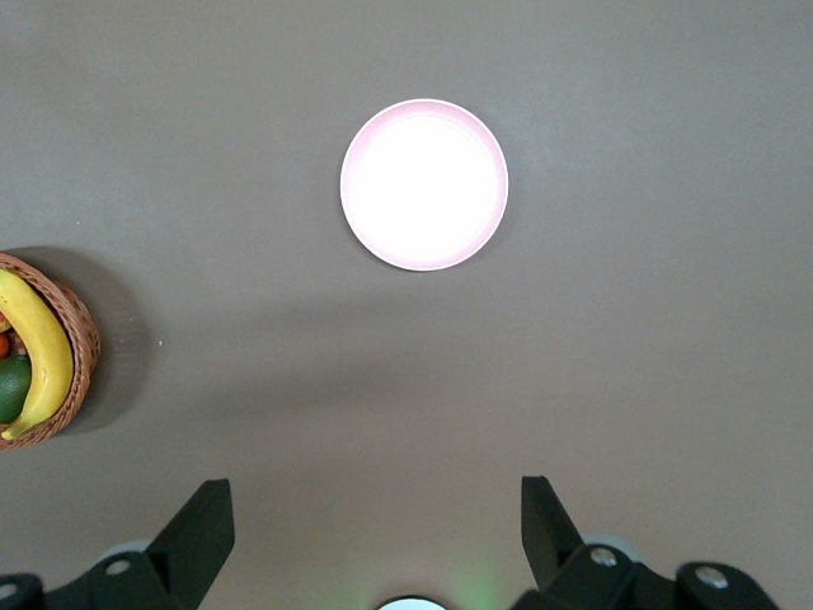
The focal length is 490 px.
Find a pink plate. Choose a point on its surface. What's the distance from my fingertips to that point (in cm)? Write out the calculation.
Where the fingertips would meet: pixel (377, 486), depth ≈ 16.4 cm
Pink plate: pixel (424, 183), depth ≈ 58.4 cm
Forward = object depth - fingertip depth = 58.4 - 16.4 = 42.0 cm
Right of the fingertips ≈ 2.9 cm
Down from the fingertips ≈ -20.6 cm
Straight-line distance = √(forward² + right² + down²) = √(42.0² + 2.9² + (-20.6)²) = 46.9 cm
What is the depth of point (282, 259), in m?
0.616
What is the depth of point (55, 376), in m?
0.579
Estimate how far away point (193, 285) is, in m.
0.624
